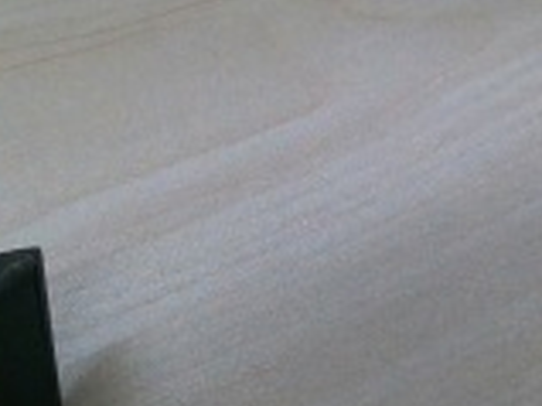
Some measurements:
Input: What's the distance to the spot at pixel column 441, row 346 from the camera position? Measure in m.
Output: About 0.100 metres.
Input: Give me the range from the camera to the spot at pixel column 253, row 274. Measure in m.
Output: About 0.108 metres.
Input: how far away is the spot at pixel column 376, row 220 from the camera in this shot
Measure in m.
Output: About 0.110 metres.
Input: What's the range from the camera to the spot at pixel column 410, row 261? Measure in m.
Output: About 0.107 metres.
